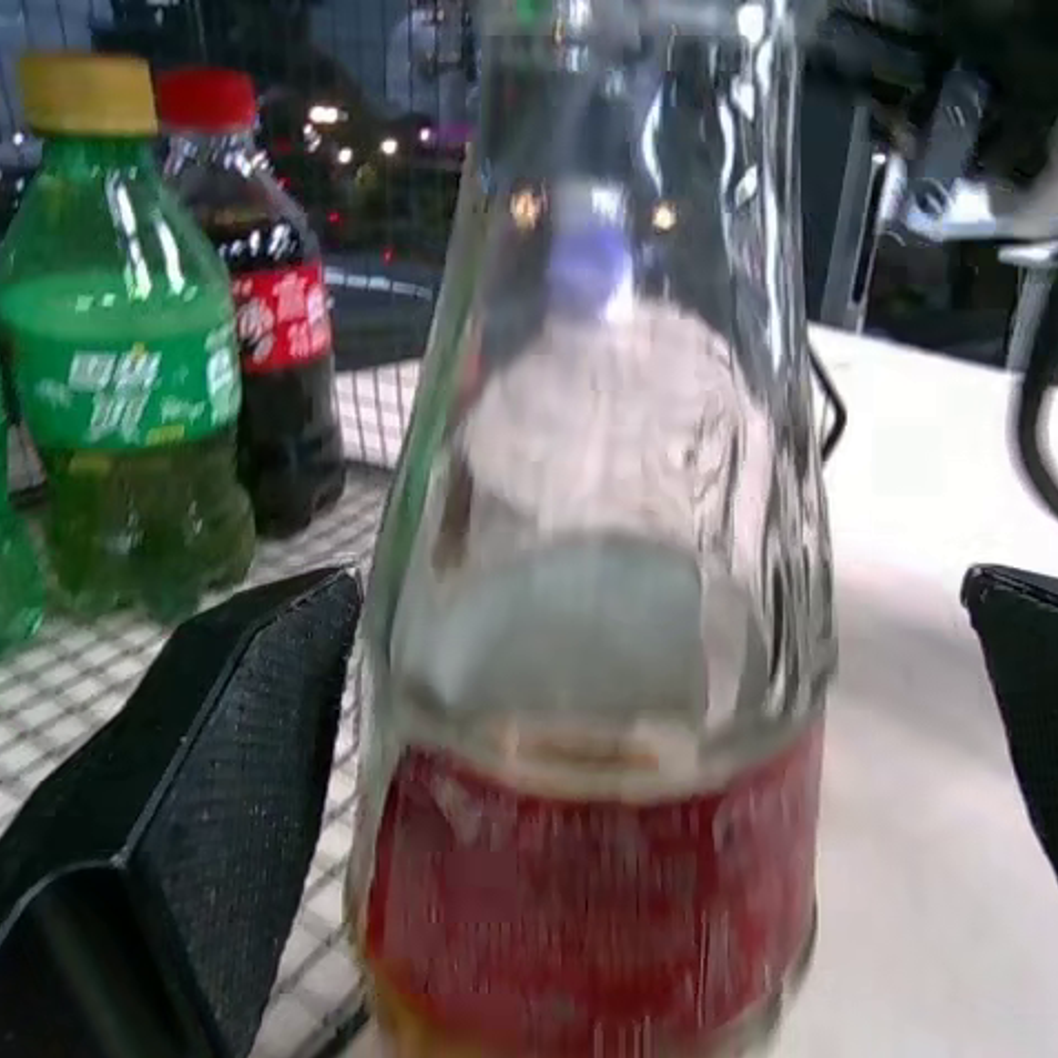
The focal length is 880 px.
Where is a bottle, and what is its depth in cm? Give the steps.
Pixel: (112, 304)
Endpoints: (89, 57), (141, 605)
Span in pixels = √((141 - 89)² + (605 - 57)²) = 550 px
True span ≈ 15.4 cm
Depth = focal length × true span / span in pixels = 880 × 15.4 / 550 = 24.6 cm
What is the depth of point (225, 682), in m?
0.069
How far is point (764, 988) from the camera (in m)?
0.096
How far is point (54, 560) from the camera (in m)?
0.269
